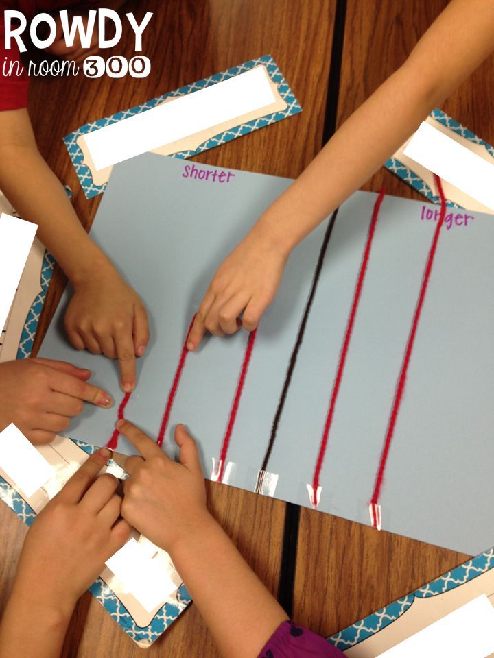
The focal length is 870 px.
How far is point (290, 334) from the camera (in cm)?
88.3
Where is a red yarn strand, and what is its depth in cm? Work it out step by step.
Pixel: (405, 363)
Endpoints: (372, 522), (438, 177)
Apparent size = sqrt((438 - 372)**2 + (522 - 177)**2) = 351 px
Physical size ~ 34.0 cm
Depth = focal length * physical size / apparent size = 870 * 34.0 / 351 = 84.3 cm
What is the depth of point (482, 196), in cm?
91.9
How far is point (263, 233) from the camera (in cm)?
84.6
